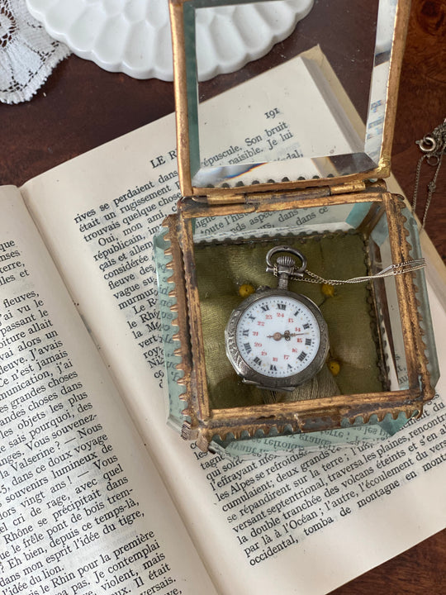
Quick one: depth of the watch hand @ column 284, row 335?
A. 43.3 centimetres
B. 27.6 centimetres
B.
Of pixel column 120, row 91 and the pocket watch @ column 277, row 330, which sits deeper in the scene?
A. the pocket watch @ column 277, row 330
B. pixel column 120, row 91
B.
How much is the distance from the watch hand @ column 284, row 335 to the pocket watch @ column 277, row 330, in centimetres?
0.3 centimetres.
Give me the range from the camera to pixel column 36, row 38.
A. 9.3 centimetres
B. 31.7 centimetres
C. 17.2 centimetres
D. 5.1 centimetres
B.
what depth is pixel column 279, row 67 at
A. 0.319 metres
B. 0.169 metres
A.
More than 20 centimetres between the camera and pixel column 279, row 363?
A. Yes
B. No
A.
